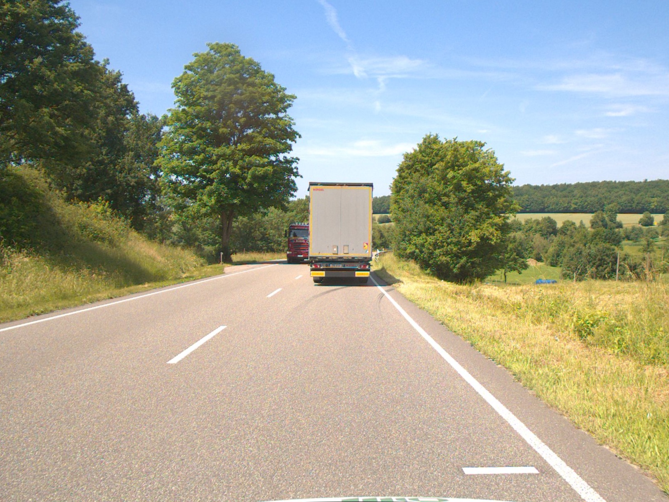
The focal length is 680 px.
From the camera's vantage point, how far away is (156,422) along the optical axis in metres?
5.91

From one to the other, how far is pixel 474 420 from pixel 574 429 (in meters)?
0.84

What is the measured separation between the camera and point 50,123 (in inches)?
989

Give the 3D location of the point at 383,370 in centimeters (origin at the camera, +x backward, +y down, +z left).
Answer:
(-840, 141, -61)

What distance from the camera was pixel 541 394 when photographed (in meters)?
7.02

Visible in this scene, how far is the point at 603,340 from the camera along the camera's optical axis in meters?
10.5

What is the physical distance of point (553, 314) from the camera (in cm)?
1325

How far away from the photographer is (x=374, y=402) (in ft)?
21.9

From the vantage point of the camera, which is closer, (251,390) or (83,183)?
(251,390)

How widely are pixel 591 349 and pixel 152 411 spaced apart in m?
6.86

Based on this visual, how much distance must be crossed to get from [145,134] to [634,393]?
60869mm

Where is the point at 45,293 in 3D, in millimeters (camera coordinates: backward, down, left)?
(-20107, 1182, 8449)

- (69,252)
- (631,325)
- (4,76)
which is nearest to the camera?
(631,325)

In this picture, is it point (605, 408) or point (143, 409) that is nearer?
point (605, 408)

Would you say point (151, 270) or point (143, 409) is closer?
point (143, 409)

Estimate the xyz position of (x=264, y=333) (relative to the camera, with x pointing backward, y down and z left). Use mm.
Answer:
(-11929, 1381, 1218)

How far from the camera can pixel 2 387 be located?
7.41 meters

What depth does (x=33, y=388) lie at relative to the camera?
7340mm

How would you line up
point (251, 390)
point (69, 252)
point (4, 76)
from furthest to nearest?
point (69, 252)
point (4, 76)
point (251, 390)

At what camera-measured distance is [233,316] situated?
1463 cm

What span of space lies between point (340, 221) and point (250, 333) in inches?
571

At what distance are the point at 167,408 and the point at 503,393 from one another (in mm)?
3418

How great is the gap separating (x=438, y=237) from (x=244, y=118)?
20242 mm
